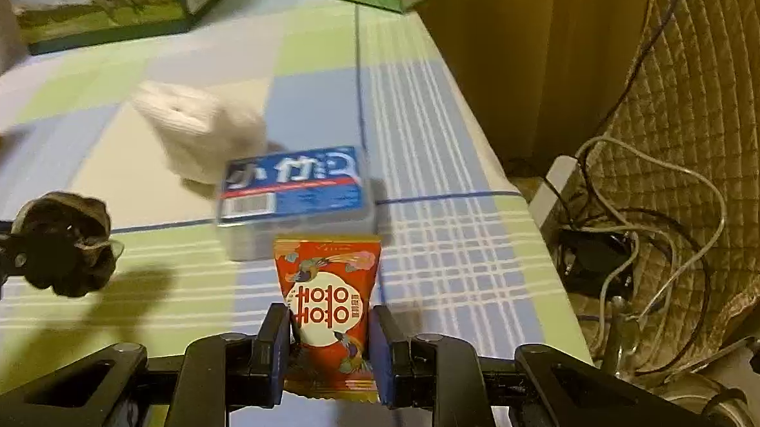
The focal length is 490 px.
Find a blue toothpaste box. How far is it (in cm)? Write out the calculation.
Position in the image: (291, 193)
Edge pixels: (215, 216), (370, 187)
Apparent size = √((370 - 215)² + (216 - 187)²) = 158 px
Actual size ≈ 8.3 cm
Depth = focal length · actual size / apparent size = 490 · 8.3 / 158 = 25.7 cm
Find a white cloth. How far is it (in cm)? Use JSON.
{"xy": [202, 131], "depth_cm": 24.1}
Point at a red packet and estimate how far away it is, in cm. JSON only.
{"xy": [328, 277], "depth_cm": 14.5}
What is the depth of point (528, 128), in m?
0.810
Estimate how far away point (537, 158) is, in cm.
85.6
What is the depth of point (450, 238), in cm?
25.9
